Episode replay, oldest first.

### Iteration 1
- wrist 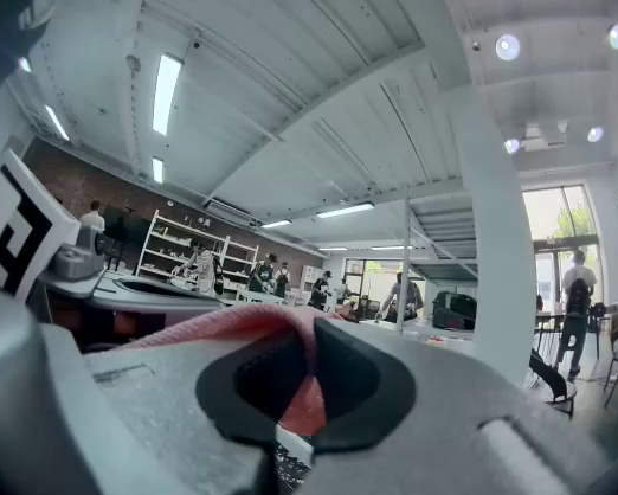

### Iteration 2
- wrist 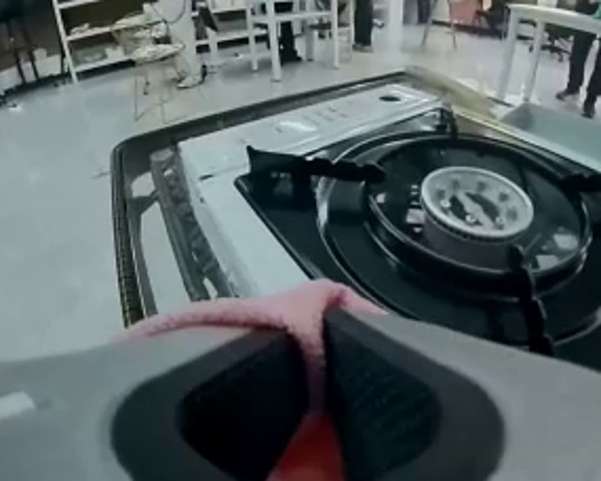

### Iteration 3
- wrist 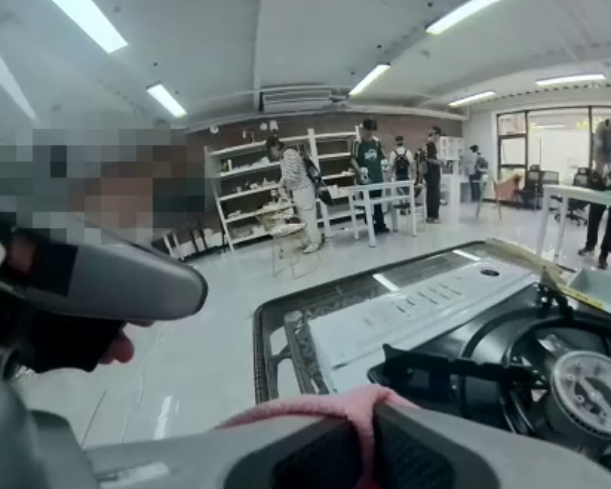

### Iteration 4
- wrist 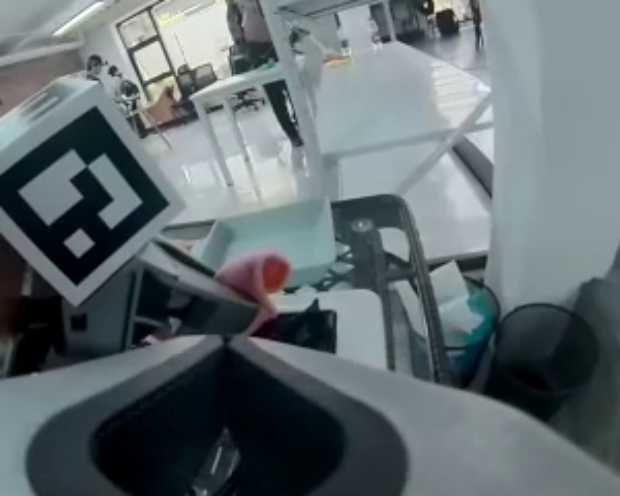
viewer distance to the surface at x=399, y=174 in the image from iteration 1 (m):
2.29
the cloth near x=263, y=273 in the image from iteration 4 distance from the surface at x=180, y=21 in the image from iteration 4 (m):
5.48
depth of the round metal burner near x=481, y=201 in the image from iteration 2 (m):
0.18
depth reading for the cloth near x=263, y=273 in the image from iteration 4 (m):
0.21
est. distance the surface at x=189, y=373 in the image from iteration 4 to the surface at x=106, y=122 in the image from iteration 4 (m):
0.09
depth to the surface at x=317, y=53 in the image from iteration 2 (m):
3.17
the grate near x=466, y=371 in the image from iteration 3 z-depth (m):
0.08
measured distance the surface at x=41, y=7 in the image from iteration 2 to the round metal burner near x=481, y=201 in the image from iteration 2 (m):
5.06
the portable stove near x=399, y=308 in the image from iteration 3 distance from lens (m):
0.18
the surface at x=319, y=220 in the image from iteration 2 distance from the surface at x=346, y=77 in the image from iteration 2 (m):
2.91
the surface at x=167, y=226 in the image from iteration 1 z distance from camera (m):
3.81
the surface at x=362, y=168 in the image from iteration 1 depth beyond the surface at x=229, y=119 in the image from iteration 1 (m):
0.57
